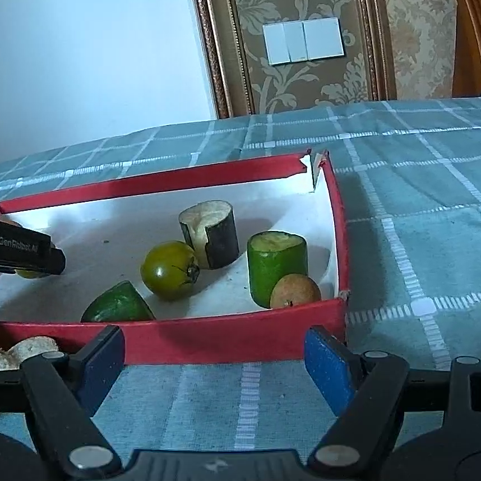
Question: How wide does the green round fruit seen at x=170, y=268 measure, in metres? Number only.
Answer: 0.035

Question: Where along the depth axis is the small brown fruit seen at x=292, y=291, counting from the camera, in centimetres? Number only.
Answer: 19.8

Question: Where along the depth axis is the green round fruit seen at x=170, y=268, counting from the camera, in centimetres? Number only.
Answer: 24.1

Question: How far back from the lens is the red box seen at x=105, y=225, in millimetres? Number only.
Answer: 362

